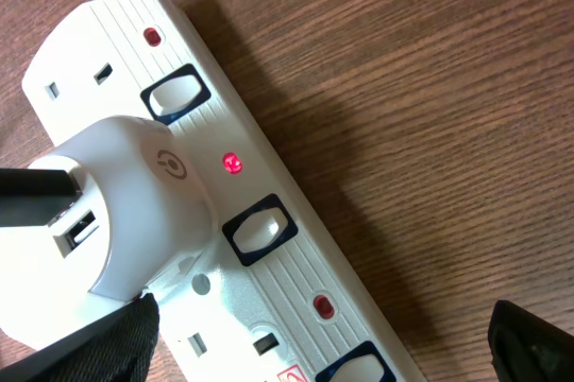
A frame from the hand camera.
Prompt: hand lined up w/ the red light at (232, 162) to within 3 cm? Return a boolean.
Response: false

Prompt: If the hand keeps moving straight where it points, how far until the fingertips are level with the red light at (232, 162)? Give it in centimetres.
Response: 3.2 cm

